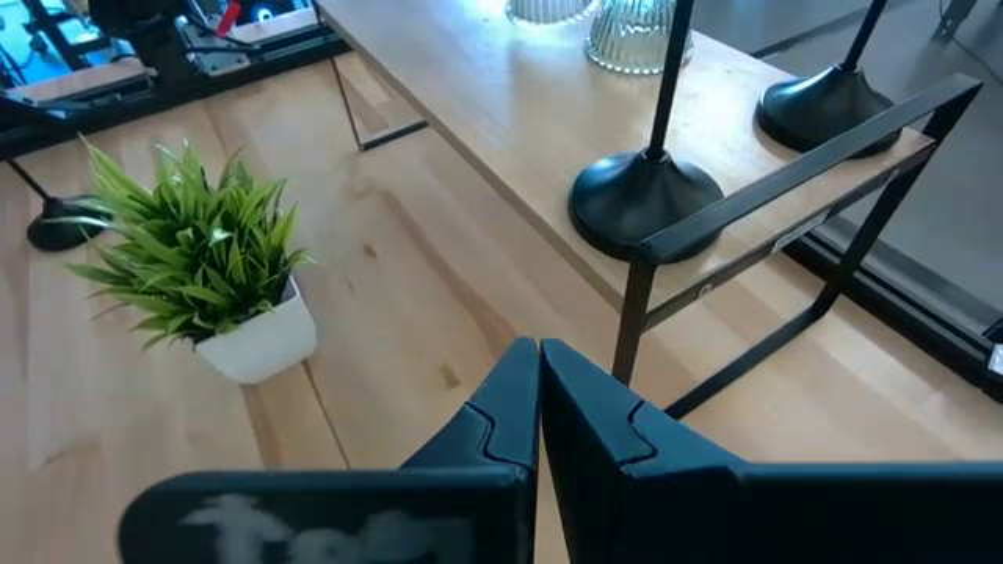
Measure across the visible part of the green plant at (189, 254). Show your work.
Real span ≈ 10.7 cm
Edges: (188, 338), (191, 148)
Span in pixels = √((191 - 188)² + (338 - 148)²) = 190 px
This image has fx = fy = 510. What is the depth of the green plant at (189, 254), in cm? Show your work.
Depth = focal length × real span / span in pixels = 510 × 10.7 / 190 = 28.7 cm
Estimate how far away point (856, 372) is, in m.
0.329
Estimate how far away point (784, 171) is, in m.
0.191
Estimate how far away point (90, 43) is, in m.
2.293
